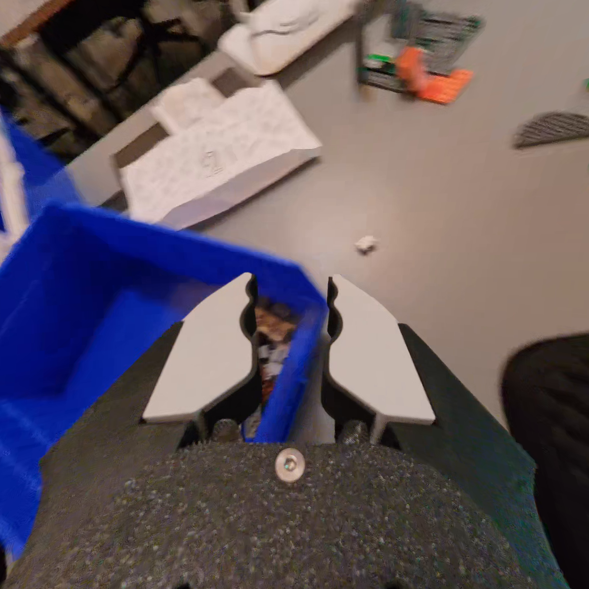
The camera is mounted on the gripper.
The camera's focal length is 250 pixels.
Checking: how far is the surface at (109, 44) from my camera right now in cm?
=> About 219.1 cm.
Say the depth of the surface at (385, 54). (Unit: cm)
=> About 32.1 cm.
does the surface at (442, 335) exceed 10 cm in distance from the camera
=> Yes.
Please tell me whether the surface at (292, 58) or the surface at (50, 31) is farther from the camera.
=> The surface at (50, 31).
From where the camera stands, is the surface at (367, 108) or the surface at (35, 490) closer?
=> The surface at (35, 490).
